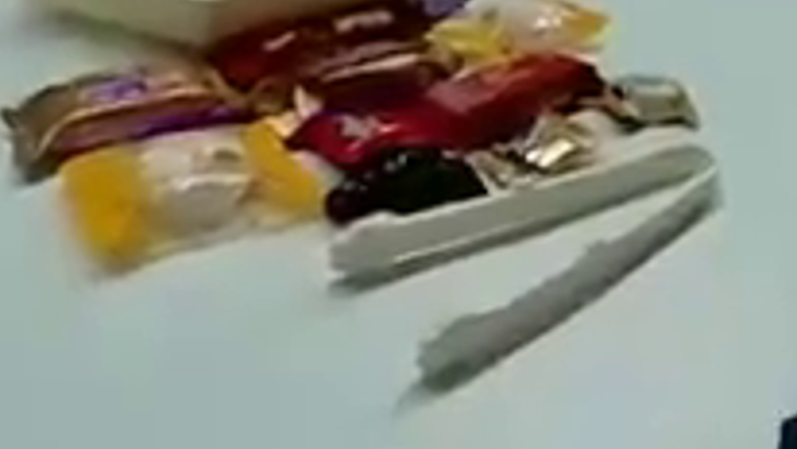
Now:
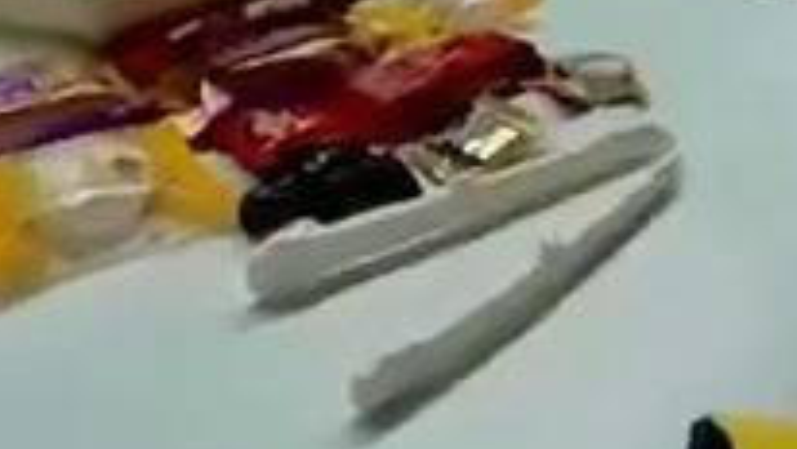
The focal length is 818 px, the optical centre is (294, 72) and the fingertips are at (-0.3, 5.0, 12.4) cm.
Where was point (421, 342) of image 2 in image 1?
[478, 317]
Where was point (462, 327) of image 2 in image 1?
[513, 310]
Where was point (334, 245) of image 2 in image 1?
[408, 235]
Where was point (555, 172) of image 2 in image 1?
[606, 181]
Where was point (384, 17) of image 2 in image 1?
[462, 37]
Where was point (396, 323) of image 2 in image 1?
[457, 305]
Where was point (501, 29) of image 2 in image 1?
[565, 51]
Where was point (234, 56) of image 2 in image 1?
[326, 65]
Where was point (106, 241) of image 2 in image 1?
[208, 223]
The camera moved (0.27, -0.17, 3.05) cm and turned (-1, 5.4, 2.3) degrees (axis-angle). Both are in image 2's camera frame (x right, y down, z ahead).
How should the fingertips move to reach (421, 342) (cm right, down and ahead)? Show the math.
Same point in image 1: (478, 317)
Lens distortion: small
Without the rotation = (478, 317) rotated by (1, -5.4, -2.3) degrees = (407, 292)
Disparity in y = 292 - 342 = -50 px
Pixels from centre = 292 - 72 = 220 px
Depth = (focal length * move down - pixels from centre * move ahead) / disparity = (818 * (-0.17) - 220 * 3.05) / (-50) = (-139.06 - 671) / (-50) = -810.06 / (-50) = 16.2 cm
Right of the camera ≈ 2.6 cm
Down from the camera ≈ 5.6 cm
Offset = (right, down, depth) - fingertips = (2.6, 5.6, 16.2) - (-0.3, 5.0, 12.4) = (2.9, 0.6, 3.8) cm
Between the fingers? no
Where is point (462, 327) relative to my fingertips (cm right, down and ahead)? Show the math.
Same point in image 1: (513, 310)
Lens distortion: significant, but it mostly cancels in the depth
Without the rotation = (513, 310) rotated by (1, -5.4, -2.3) degrees = (440, 283)
Disparity in y = 283 - 327 = -44 px
Pixels from centre = 283 - 72 = 211 px
Depth = (focal length * move down - pixels from centre * move ahead) / disparity = (818 * (-0.17) - 211 * 3.05) / (-44) = (-139.06 - 643.55) / (-44) = -782.61 / (-44) = 17.8 cm
Right of the camera ≈ 3.8 cm
Down from the camera ≈ 5.8 cm
Offset = (right, down, depth) - fingertips = (3.8, 5.8, 17.8) - (-0.3, 5.0, 12.4) = (4.1, 0.8, 5.4) cm
Between the fingers? no
